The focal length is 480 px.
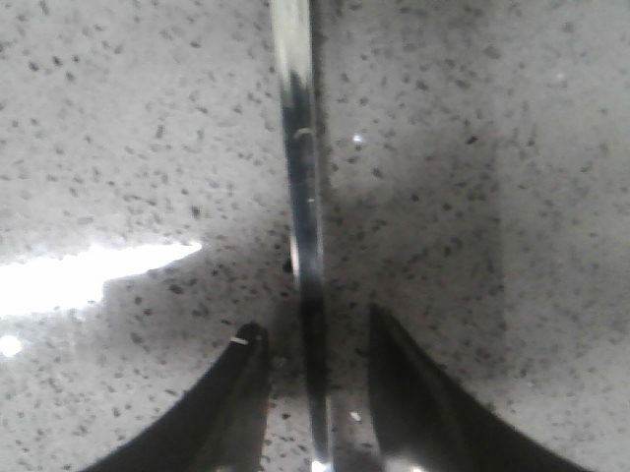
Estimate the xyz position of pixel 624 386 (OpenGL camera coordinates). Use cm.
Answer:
(8.8, -4.6, -13.8)

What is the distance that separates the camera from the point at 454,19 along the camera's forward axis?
0.118m

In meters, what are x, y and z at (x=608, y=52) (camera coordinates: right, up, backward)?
(0.074, 0.043, -0.122)

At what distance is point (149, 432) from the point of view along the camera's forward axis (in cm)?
7.1

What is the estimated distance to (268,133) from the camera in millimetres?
119

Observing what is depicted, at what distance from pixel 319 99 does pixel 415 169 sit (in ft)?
0.099

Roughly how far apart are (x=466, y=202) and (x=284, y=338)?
60mm

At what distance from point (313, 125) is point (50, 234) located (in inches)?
2.76

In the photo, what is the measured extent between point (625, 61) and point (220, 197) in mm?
107

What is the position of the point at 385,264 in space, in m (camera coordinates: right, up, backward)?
(0.019, -0.010, -0.127)

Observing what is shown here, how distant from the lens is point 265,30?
115 millimetres

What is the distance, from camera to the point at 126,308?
0.125 m

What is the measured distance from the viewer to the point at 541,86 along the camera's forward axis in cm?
12.2

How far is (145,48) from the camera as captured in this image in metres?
0.114

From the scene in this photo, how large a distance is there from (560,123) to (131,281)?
116mm

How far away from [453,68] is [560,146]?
35 millimetres

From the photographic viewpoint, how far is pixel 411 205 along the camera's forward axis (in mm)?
125

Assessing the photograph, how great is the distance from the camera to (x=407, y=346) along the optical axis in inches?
3.78
